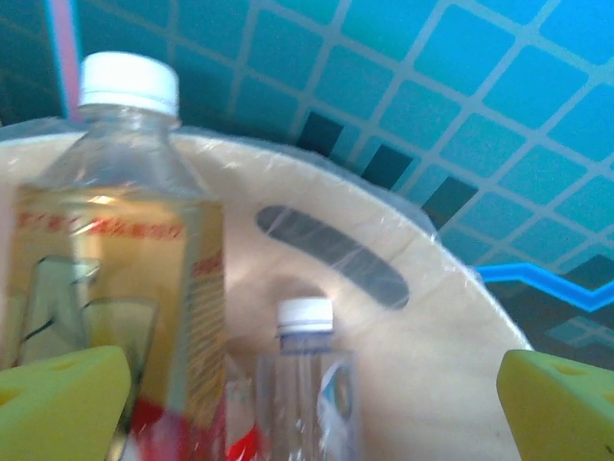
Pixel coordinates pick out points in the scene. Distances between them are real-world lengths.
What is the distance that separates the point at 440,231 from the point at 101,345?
8.06 inches

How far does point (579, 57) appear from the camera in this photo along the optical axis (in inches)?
6.15

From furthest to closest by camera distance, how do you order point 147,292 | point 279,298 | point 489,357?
point 279,298
point 489,357
point 147,292

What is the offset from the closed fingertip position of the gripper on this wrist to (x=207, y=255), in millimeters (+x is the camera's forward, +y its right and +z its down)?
(28, -34, -26)

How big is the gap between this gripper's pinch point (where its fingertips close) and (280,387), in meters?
0.115

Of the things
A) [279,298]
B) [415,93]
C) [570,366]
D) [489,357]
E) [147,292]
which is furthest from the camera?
[279,298]

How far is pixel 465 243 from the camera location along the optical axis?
24.5 centimetres

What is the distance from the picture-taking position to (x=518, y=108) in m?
0.176

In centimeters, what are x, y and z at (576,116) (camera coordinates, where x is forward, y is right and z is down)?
(17.3, 12.6, -5.3)

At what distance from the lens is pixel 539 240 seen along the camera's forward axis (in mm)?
229

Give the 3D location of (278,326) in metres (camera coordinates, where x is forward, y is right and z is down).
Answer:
(0.209, -0.016, 0.054)

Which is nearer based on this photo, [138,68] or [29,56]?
[138,68]

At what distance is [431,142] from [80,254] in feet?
0.562

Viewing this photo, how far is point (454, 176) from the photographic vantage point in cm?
21.1

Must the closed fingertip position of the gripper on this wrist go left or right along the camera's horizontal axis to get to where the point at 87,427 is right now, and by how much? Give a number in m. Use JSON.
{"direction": "left", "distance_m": 0.048}

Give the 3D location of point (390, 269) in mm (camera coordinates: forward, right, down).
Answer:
(177, 40, 19)

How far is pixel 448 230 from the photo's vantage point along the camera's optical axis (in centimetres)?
24.1

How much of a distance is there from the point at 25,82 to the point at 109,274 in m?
0.208

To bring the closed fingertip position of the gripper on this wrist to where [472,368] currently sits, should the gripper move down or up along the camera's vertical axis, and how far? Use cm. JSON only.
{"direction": "down", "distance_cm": 2.6}

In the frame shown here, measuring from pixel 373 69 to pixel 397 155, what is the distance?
0.050 m

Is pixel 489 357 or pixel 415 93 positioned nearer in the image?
pixel 489 357

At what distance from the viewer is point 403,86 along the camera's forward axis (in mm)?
182

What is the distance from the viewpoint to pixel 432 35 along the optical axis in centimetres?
16.3

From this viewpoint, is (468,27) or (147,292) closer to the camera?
(147,292)

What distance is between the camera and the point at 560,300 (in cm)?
26.1

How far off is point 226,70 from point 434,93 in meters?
0.107

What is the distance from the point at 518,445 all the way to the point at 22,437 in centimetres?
10.0
